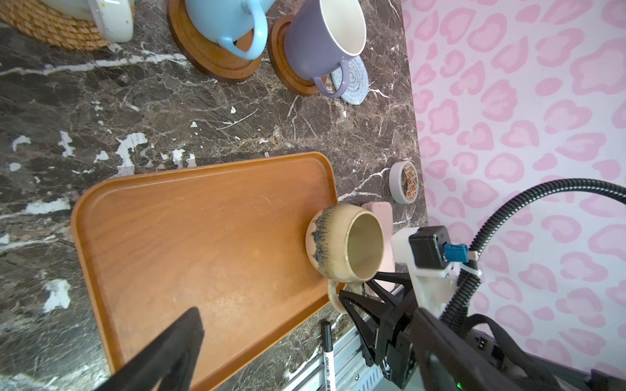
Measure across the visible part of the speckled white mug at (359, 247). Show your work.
Real size: about 10.3 cm
Endpoints: (316, 269), (383, 236)
Apparent size = sqrt((383 - 316)^2 + (269 - 236)^2) = 75 px
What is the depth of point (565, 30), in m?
0.43
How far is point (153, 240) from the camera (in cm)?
21.7
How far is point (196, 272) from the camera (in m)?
0.24
